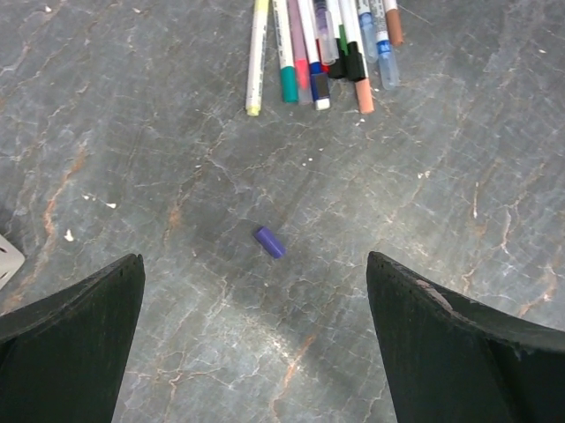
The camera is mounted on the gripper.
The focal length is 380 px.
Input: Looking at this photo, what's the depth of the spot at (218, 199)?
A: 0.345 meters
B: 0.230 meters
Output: A
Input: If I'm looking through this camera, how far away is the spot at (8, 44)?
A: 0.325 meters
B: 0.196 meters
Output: A
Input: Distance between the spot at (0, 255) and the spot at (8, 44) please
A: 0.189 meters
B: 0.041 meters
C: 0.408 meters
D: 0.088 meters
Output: A
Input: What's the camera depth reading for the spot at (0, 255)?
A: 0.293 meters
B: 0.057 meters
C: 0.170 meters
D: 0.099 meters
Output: A
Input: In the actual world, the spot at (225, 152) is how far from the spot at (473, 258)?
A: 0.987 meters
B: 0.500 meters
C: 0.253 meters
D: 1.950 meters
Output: C
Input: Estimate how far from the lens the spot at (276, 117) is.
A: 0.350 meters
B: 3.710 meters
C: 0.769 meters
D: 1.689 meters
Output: A
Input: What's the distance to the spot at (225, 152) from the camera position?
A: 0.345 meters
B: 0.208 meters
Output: A
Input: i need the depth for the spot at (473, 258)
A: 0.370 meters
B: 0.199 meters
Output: A
